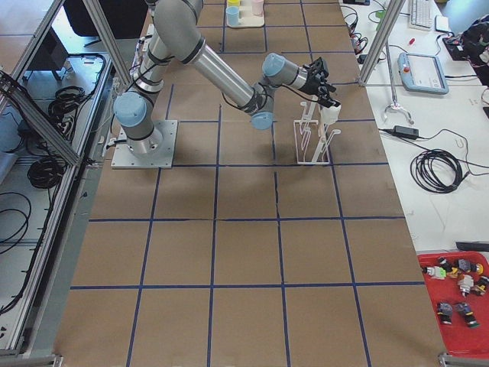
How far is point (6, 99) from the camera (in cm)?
139.9
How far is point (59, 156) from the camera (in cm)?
193.2
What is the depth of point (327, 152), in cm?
119.9
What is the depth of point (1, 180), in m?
1.88
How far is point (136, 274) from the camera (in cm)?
96.5
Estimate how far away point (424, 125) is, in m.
1.37
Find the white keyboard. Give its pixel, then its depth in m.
(422, 16), 1.763 m
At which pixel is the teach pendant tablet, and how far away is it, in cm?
(418, 73), 151.8 cm
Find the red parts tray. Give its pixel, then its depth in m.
(458, 281), 1.000 m
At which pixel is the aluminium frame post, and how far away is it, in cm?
(391, 15), 110.0 cm
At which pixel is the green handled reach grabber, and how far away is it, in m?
(394, 105), 1.419 m
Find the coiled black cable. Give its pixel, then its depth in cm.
(423, 176), 122.7 cm
